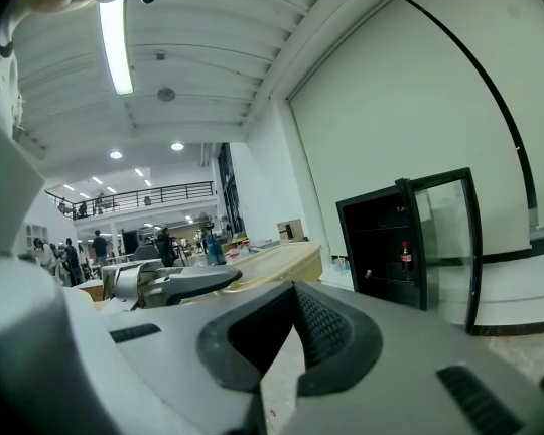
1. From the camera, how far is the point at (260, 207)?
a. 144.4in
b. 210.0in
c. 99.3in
c.
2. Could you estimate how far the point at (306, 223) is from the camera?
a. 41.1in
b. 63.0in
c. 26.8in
b.
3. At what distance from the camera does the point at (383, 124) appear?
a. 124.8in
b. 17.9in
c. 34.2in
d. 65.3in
c.
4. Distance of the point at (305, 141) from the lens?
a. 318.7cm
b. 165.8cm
b.
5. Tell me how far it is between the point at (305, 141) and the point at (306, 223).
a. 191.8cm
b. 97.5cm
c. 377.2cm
b.
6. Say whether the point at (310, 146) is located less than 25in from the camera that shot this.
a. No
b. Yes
a.
